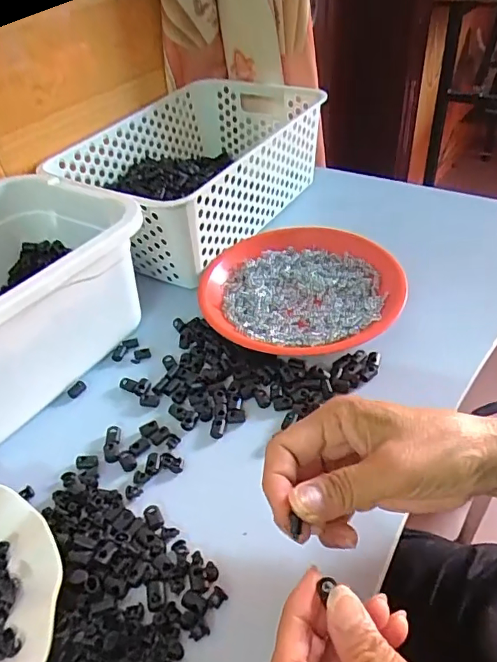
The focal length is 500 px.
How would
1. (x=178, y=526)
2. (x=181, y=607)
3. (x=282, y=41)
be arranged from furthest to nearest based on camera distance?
(x=282, y=41) > (x=178, y=526) > (x=181, y=607)

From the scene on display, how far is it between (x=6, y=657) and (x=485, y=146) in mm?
2133

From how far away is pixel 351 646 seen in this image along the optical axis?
0.217 m

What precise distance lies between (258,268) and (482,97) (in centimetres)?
126.6

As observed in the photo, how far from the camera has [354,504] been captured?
257 millimetres

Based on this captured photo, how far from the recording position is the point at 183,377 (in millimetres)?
433

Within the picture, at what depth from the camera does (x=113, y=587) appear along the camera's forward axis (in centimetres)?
30.1

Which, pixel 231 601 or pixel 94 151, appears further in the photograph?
pixel 94 151

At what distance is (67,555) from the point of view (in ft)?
1.016

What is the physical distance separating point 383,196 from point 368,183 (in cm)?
2.6

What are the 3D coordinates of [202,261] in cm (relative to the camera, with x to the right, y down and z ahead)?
(-4.7, -7.1, 51.6)

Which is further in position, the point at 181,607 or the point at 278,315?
the point at 278,315

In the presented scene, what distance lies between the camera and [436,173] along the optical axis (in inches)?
77.55

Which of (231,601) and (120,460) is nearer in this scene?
(231,601)

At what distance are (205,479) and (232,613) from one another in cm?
9.3

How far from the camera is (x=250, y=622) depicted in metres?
0.287

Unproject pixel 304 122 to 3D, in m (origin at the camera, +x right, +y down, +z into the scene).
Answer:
(0.066, -0.243, 0.582)

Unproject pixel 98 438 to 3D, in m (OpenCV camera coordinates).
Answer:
(-0.119, 0.086, 0.396)

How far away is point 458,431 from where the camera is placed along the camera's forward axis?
0.265m

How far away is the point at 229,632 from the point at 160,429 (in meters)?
0.154

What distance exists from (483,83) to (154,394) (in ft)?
4.695

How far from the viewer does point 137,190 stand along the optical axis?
1.814 feet

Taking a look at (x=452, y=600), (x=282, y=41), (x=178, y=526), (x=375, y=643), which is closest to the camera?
(x=375, y=643)
